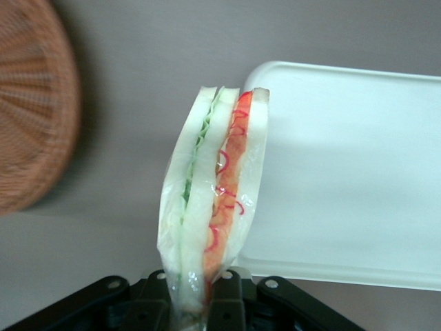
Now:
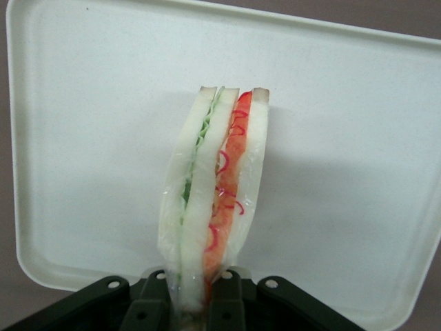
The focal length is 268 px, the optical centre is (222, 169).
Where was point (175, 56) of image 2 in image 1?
[357, 106]
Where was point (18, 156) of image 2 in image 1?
hidden
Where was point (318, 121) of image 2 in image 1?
out of view
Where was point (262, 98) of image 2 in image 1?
moved
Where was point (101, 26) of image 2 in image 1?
[306, 89]
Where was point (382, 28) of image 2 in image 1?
out of view
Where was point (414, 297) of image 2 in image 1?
out of view
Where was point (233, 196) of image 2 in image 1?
moved
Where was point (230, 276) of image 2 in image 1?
on the gripper
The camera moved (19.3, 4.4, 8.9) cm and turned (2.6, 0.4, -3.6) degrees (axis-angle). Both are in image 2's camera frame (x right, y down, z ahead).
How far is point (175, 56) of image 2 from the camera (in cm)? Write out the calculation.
Same point in image 1: (357, 106)
Lens distortion: small
Without the rotation = (357, 106) rotated by (-2.6, -0.4, 3.6) degrees = (357, 127)
Parallax in x = 357 - 175 = 182 px
Pixels from centre = 357 - 222 = 135 px
Depth = (focal length · move right - pixels from centre · move ahead) / parallax = (268 · 19.3 - 135 · 8.9) / 182 = (5172.4 - 1201.5) / 182 = 3970.9 / 182 = 21.8 cm
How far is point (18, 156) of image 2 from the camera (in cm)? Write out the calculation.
Same point in image 1: hidden, so can't triangulate
Estimated depth ≈ 23.4 cm
